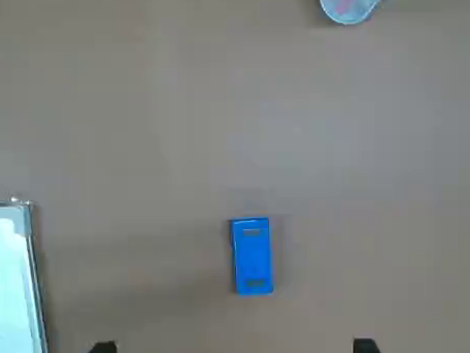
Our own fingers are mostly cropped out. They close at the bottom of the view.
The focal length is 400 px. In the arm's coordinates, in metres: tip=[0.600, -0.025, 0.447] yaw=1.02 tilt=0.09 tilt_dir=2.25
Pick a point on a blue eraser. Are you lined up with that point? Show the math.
Blue eraser: at (249, 231)
Where the gripper would land: (247, 231)
Error right in the picture ~ 0.003 m
Error up in the picture ~ -0.001 m
Picture right, in the arm's axes = (cos(yaw), sin(yaw)) = (cos(1.02), sin(1.02)) = (0.523, 0.852)
Picture up, in the arm's axes = (-sin(yaw), cos(yaw)) = (-0.852, 0.523)
Move = error right * picture right + error up * picture up = 0.003 * (0.523, 0.852) + (-0.001) * (-0.852, 0.523) = (0.002, 0.002) m
New position = tip + move = (0.600, -0.025) + (0.002, 0.002) = (0.602, -0.023) m
Length of the move = sqrt(0.002**2 + 0.002**2) = 0.003 m
Lined up (within 0.02 m)? 0.003 < 0.02, so yes
